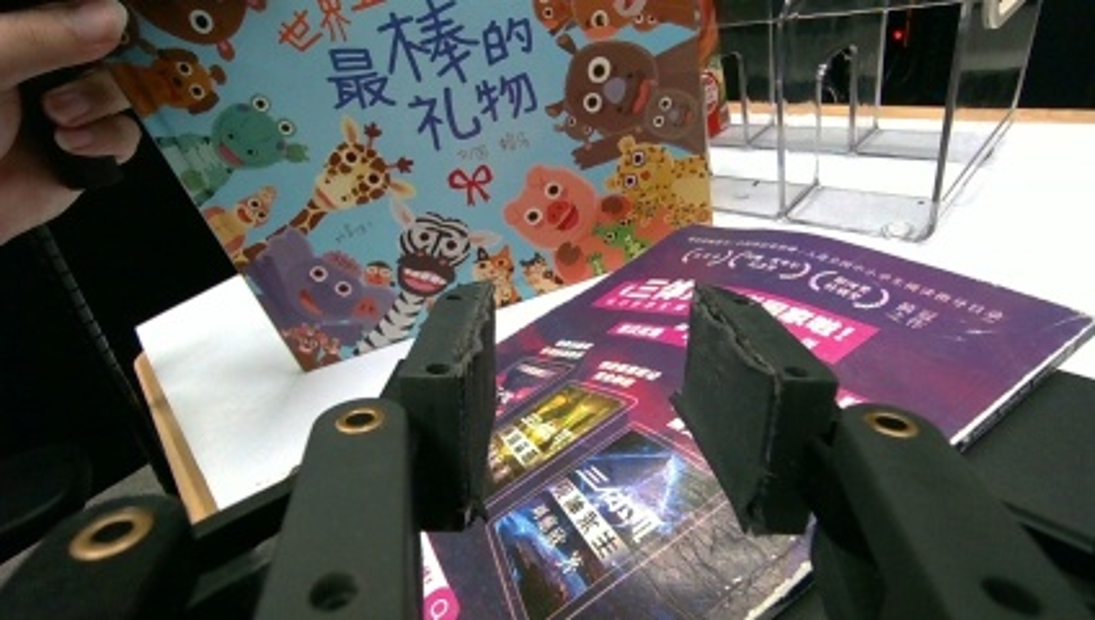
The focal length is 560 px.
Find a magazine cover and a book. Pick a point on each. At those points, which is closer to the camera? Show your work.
Magazine cover: pixel (417, 145), depth ≈ 28.8 cm
Book: pixel (610, 538), depth ≈ 15.1 cm
Comparison: 15.1 < 28.8
Closer: book
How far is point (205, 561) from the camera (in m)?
0.065
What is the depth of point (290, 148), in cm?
27.6
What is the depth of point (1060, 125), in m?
0.357
